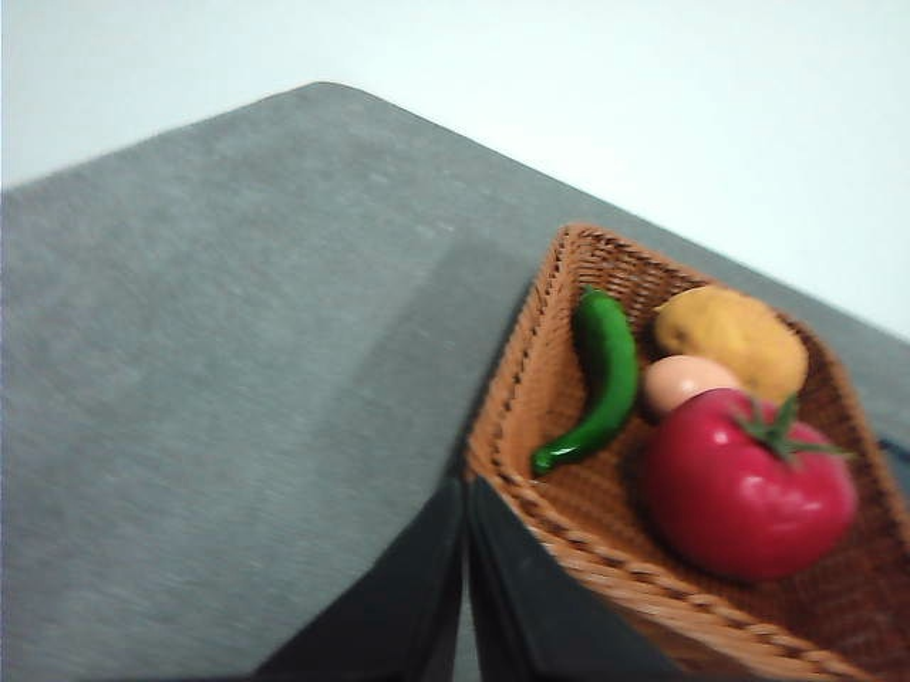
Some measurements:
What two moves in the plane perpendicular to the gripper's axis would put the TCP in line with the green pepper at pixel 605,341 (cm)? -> right: 7.9 cm and down: 5.8 cm
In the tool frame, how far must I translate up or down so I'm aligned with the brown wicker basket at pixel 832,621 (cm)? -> down: 13.5 cm
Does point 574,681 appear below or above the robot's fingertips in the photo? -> below
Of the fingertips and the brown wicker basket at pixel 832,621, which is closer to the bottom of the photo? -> the brown wicker basket at pixel 832,621
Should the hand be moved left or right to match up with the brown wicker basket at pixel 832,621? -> right
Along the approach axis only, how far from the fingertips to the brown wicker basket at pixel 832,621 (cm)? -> 10.9 cm
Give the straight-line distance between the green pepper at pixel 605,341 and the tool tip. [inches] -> 10.2 in
